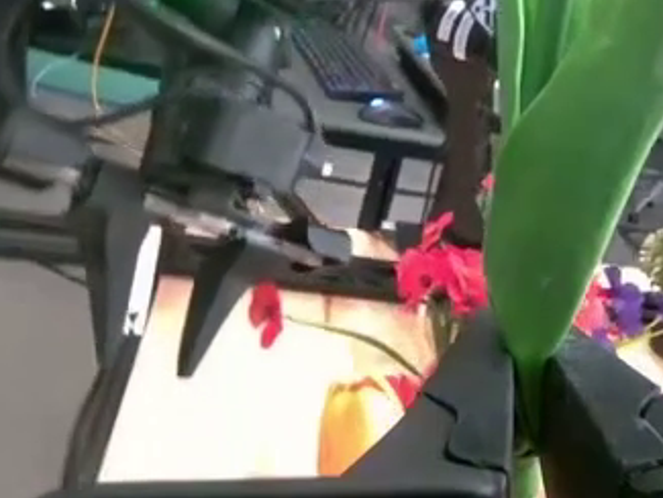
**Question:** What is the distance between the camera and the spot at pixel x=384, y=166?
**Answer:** 122.9 cm

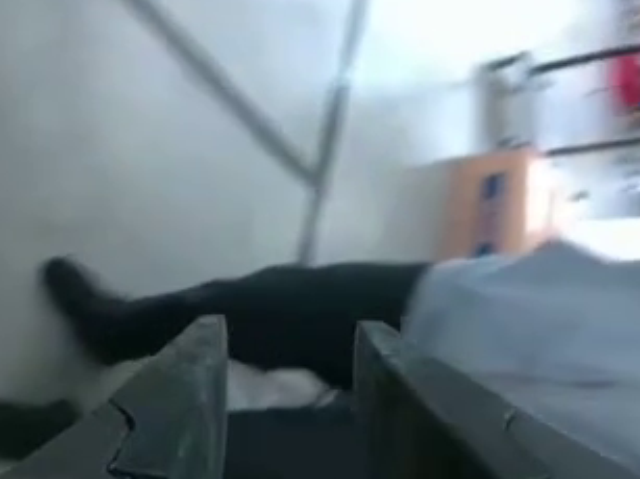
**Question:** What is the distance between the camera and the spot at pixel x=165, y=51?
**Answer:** 159.4 cm

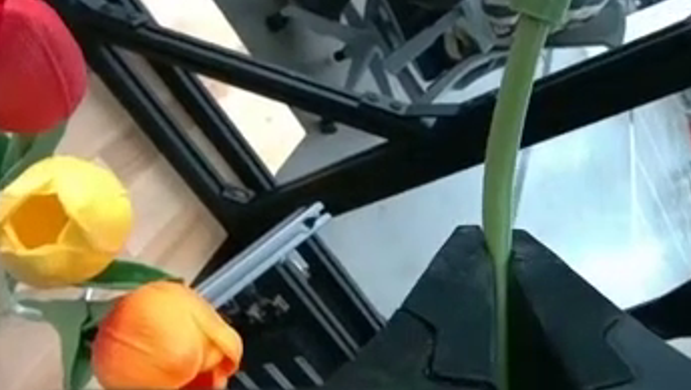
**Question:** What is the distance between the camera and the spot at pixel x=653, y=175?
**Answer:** 504.3 cm

